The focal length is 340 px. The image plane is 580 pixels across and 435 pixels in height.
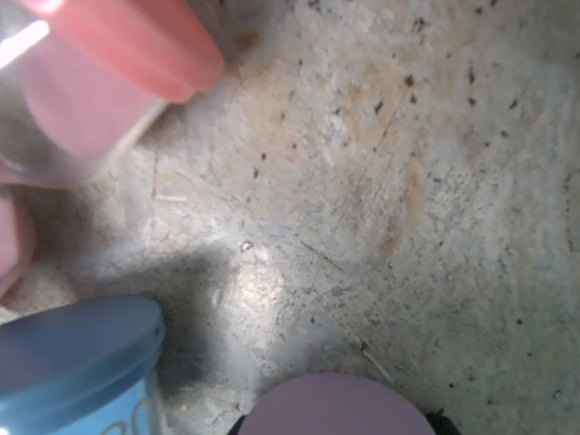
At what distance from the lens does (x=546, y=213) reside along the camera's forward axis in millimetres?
73

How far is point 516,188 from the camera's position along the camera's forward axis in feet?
0.24

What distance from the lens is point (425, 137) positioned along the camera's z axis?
2.98 inches

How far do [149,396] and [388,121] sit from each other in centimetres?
8.0

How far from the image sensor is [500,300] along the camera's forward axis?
0.258 ft

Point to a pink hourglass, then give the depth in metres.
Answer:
(100, 22), 0.055 metres

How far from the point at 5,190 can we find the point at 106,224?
0.02 m

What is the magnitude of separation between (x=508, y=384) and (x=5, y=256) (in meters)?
0.12

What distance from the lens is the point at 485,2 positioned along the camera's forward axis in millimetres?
69

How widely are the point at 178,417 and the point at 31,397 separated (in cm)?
4.9

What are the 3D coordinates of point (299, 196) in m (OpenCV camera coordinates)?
(0.003, -0.005, 0.084)

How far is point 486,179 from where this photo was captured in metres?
0.07

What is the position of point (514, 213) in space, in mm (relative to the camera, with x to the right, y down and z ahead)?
(54, -1, 74)

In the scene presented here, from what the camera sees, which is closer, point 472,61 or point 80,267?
point 472,61

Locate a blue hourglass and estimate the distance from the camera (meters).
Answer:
[26, 378], 0.068 meters

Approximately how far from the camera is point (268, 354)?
3.74 inches

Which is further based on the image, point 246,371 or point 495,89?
point 246,371

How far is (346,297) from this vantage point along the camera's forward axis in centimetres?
8.7
